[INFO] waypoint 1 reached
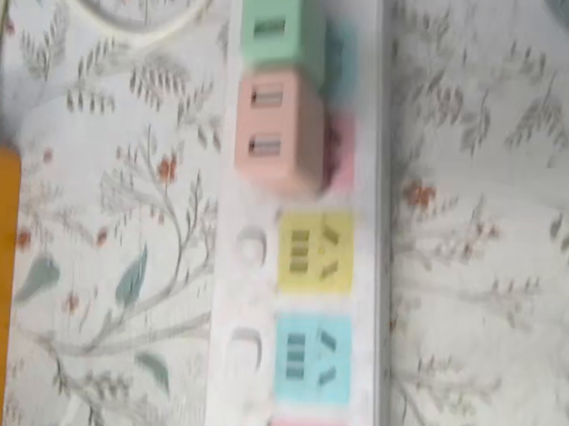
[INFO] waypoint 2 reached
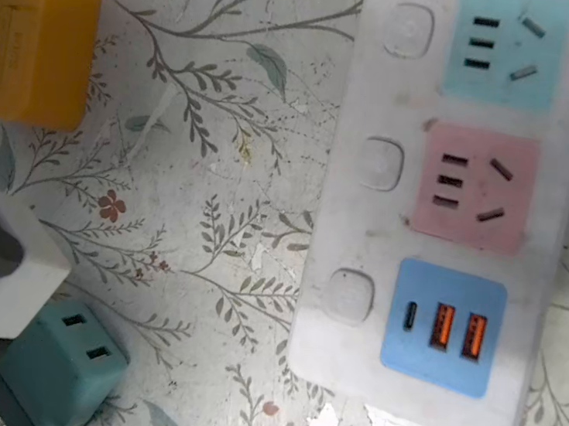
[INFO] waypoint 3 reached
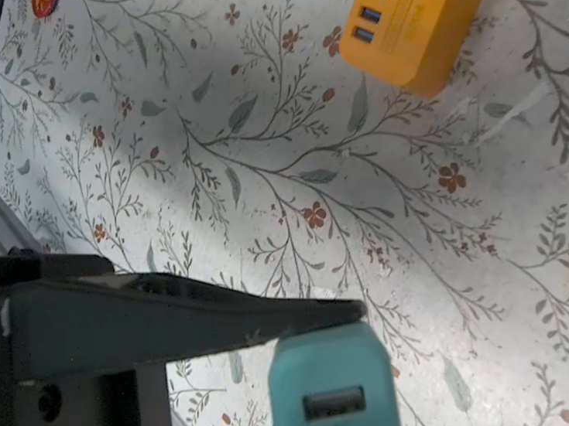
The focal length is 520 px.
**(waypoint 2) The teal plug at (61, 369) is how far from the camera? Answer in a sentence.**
From the lens, the teal plug at (61, 369) is about 22.6 centimeters away.

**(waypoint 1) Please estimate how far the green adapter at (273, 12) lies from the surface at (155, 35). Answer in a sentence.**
The segment joining the green adapter at (273, 12) and the surface at (155, 35) has a length of 12.9 centimeters.

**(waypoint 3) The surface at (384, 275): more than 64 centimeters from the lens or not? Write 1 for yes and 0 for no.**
0

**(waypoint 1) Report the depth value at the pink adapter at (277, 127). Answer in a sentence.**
The distance between the lens and the pink adapter at (277, 127) is 19.3 centimeters.

